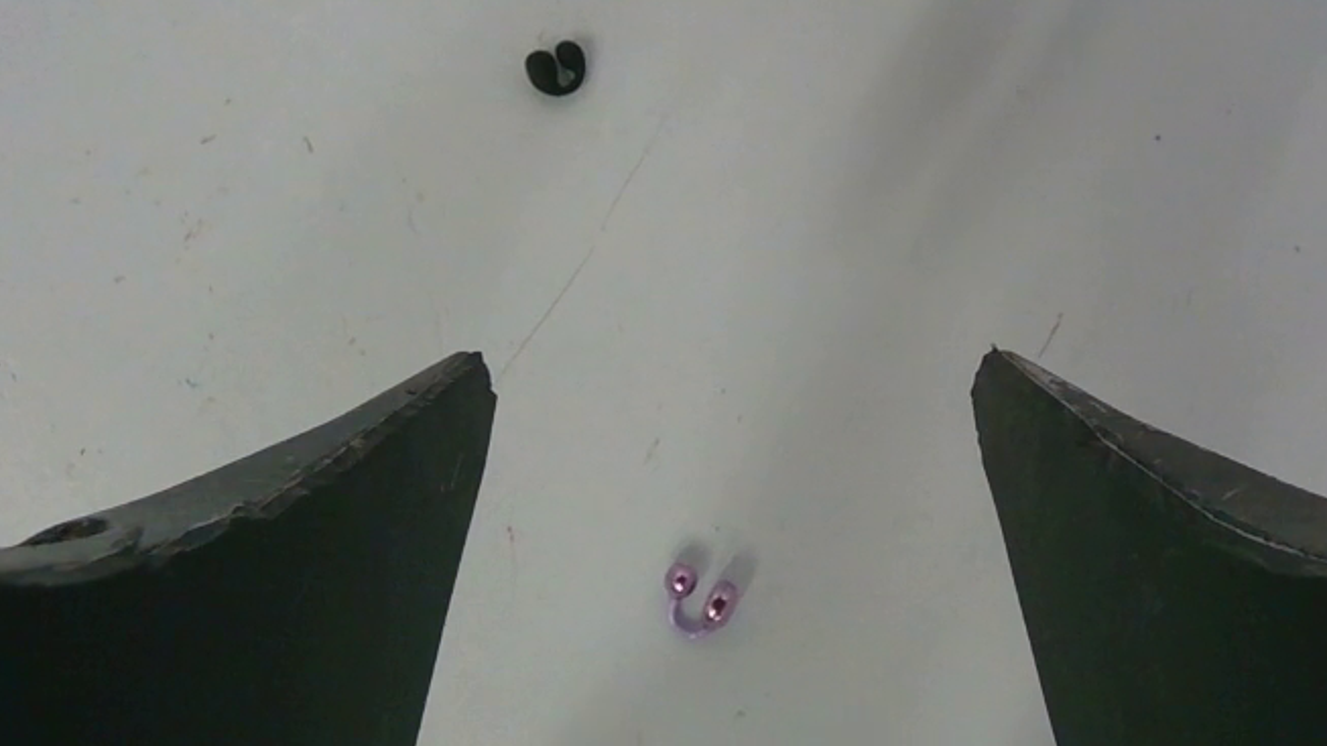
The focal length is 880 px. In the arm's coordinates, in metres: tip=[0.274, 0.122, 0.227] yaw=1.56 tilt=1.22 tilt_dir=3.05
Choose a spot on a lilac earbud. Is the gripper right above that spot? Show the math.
Lilac earbud: pixel (681, 576)
Where the gripper would land: (612, 478)
Gap right in the image ~ 0.028 m
Gap up in the image ~ -0.037 m
Image right, in the arm's axes = (cos(yaw), sin(yaw)) = (cos(1.56), sin(1.56)) = (0.011, 1.000)
Image up, in the arm's axes = (-sin(yaw), cos(yaw)) = (-1.000, 0.011)
Move = gap right * image right + gap up * image up = 0.028 * (0.011, 1.000) + (-0.037) * (-1.000, 0.011) = (0.037, 0.028) m
Goal = tip + move = (0.274, 0.122) + (0.037, 0.028) = (0.311, 0.150) m
Length of the move = sqrt(0.037**2 + 0.028**2) = 0.046 m
Lined up (within 0.02 m)? 0.046 >= 0.02, so no
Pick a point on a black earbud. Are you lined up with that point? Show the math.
Black earbud: pixel (551, 68)
Where the gripper would land: (612, 478)
Gap right in the image ~ -0.036 m
Gap up in the image ~ 0.172 m
Image right, in the arm's axes = (cos(yaw), sin(yaw)) = (cos(1.56), sin(1.56)) = (0.011, 1.000)
Image up, in the arm's axes = (-sin(yaw), cos(yaw)) = (-1.000, 0.011)
Move = gap right * image right + gap up * image up = -0.036 * (0.011, 1.000) + 0.172 * (-1.000, 0.011) = (-0.172, -0.034) m
Goal = tip + move = (0.274, 0.122) + (-0.172, -0.034) = (0.102, 0.088) m
Length of the move = sqrt((-0.172)**2 + (-0.034)**2) = 0.175 m
Lined up (within 0.02 m)? 0.175 >= 0.02, so no
